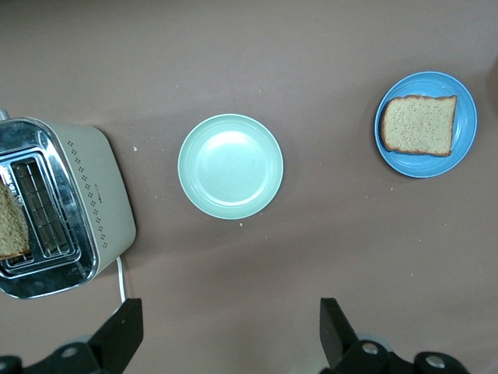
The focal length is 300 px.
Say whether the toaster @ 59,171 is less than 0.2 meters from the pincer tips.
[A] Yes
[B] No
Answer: B
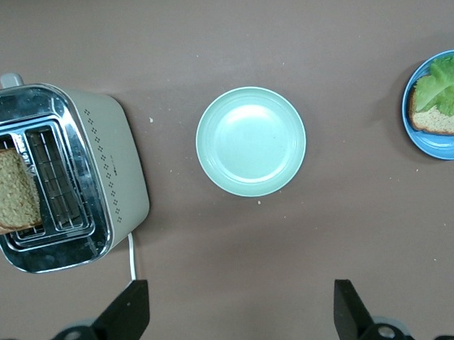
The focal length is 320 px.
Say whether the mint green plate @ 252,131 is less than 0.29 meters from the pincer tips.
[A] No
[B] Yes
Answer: A
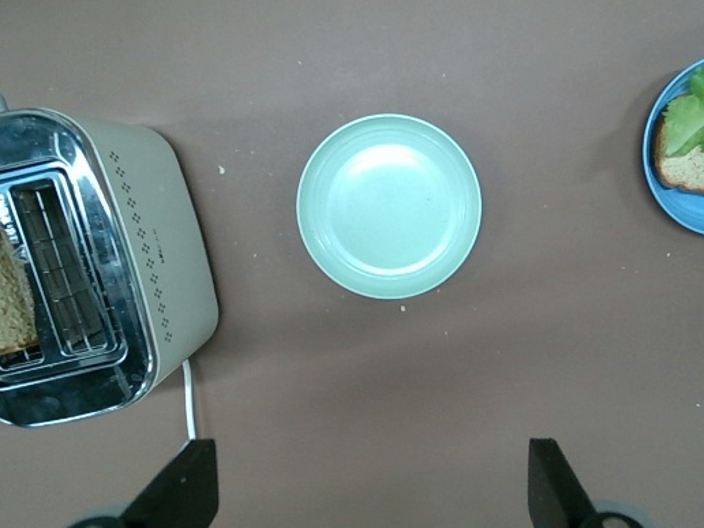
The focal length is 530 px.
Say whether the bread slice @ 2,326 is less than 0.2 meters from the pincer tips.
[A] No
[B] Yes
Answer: A
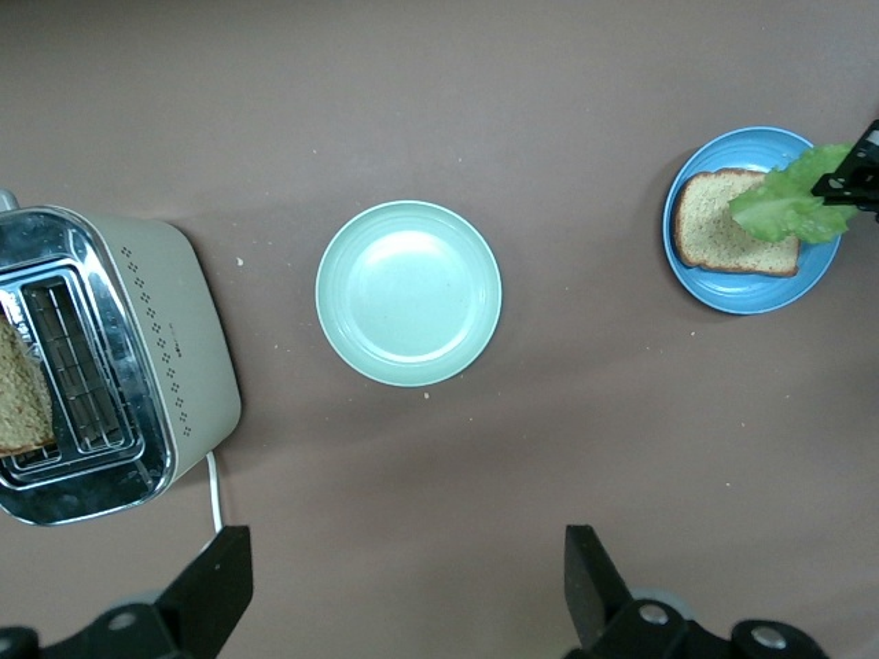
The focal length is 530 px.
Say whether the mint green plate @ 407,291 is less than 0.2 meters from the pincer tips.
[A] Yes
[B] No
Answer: B
